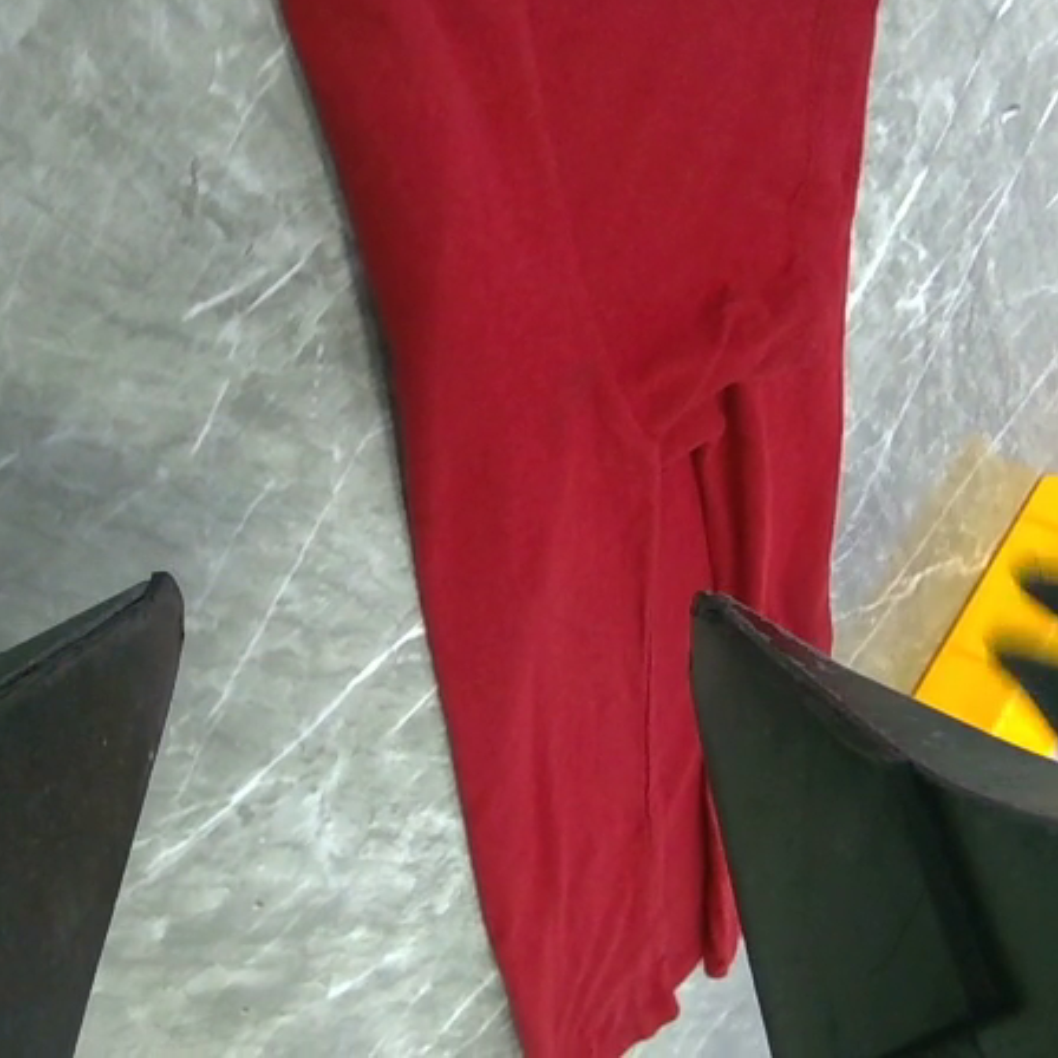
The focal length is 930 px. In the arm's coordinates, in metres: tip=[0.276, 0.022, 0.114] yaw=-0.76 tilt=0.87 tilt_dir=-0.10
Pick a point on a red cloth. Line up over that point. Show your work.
Red cloth: pixel (596, 126)
Spot straight below the gripper: (147, 444)
Error right in the image ≈ 0.145 m
Error up in the image ≈ 0.070 m
Image right, in the arm's axes = (cos(yaw), sin(yaw)) = (cos(-0.76), sin(-0.76)) = (0.725, -0.689)
Image up, in the arm's axes = (-sin(yaw), cos(yaw)) = (0.689, 0.725)
Move = error right × image right + error up × image up = 0.145 × (0.725, -0.689) + 0.070 × (0.689, 0.725) = (0.153, -0.049) m
Target = tip + move = (0.276, 0.022) + (0.153, -0.049) = (0.429, -0.027) m
Length of the move = √(0.153² + (-0.049)²) = 0.161 m
Lined up to begin with (within 0.02 m)? 0.161 ≥ 0.02, so no
